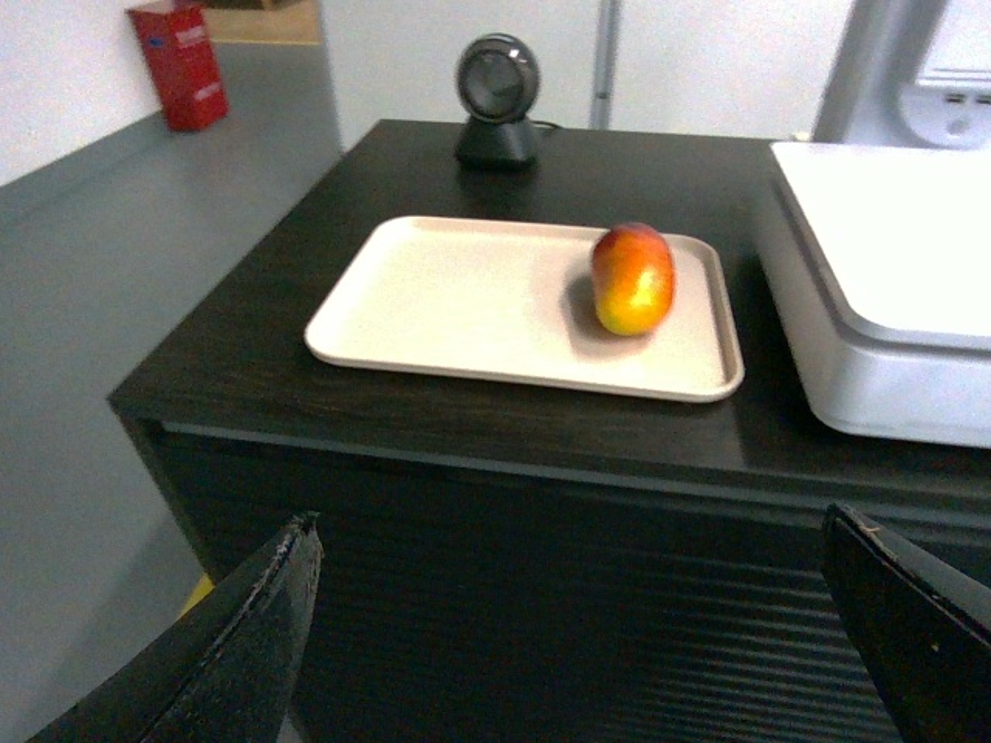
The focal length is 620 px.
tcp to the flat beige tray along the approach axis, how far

~384 mm

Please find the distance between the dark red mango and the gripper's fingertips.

~353 mm

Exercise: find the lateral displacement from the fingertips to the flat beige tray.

40 mm left

